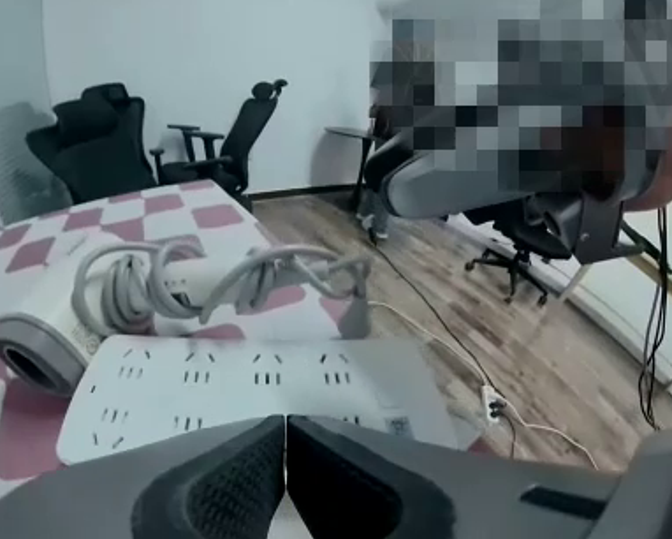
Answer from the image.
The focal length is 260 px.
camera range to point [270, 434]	3.5 inches
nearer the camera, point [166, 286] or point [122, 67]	Point [166, 286]
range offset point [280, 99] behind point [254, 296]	74.8 inches
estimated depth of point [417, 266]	83.3 inches
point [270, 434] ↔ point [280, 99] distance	99.6 inches
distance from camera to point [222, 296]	5.5 inches
